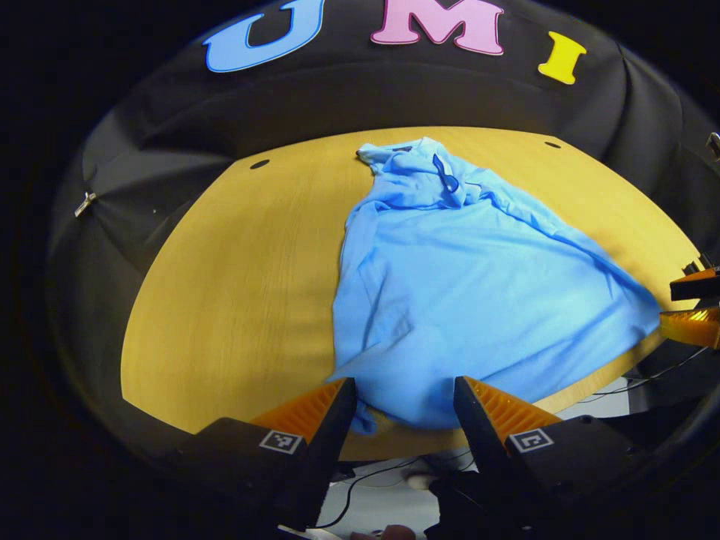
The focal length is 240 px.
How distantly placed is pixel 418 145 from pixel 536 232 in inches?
12.65

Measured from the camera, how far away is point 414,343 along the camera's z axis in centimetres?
16.4

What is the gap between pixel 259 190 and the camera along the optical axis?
0.42m

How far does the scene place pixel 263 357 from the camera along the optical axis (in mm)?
189

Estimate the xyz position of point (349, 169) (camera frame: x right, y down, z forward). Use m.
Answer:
(-0.025, -0.210, 0.411)

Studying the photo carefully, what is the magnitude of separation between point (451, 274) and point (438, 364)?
9.2 cm

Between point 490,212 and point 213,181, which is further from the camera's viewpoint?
point 213,181

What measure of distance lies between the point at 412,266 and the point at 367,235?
0.205ft

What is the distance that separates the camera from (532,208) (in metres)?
0.24

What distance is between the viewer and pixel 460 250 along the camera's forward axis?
0.22 metres

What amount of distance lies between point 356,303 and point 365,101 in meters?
0.60

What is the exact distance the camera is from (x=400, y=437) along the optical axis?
12.5 cm

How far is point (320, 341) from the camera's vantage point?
0.627 ft

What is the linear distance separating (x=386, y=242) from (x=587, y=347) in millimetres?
227

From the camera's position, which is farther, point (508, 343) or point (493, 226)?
point (493, 226)

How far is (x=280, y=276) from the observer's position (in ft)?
0.82

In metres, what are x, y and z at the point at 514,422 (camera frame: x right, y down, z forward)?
(0.065, 0.079, 0.070)

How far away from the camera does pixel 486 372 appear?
140 mm

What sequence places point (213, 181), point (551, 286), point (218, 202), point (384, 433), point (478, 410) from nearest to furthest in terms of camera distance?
1. point (478, 410)
2. point (384, 433)
3. point (551, 286)
4. point (218, 202)
5. point (213, 181)

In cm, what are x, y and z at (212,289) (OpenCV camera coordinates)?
(-18.7, 2.5, 26.0)

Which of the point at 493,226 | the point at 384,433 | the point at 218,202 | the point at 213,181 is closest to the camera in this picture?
the point at 384,433

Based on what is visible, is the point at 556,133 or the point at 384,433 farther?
the point at 556,133

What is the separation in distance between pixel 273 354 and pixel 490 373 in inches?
6.97
